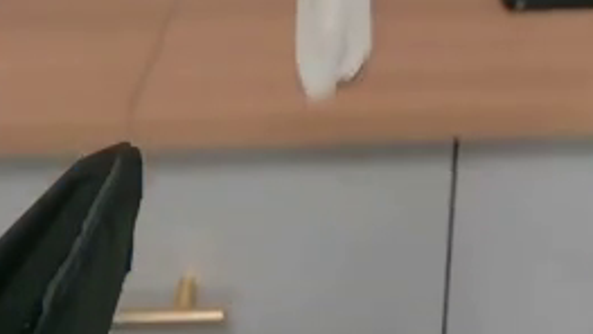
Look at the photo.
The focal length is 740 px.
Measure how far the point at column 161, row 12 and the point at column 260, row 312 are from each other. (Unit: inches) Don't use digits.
seven inches

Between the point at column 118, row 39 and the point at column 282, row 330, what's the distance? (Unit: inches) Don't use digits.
eight inches

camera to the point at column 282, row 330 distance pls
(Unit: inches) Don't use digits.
nineteen inches

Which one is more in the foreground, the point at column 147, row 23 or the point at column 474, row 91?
the point at column 474, row 91

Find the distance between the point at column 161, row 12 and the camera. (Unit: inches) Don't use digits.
seventeen inches

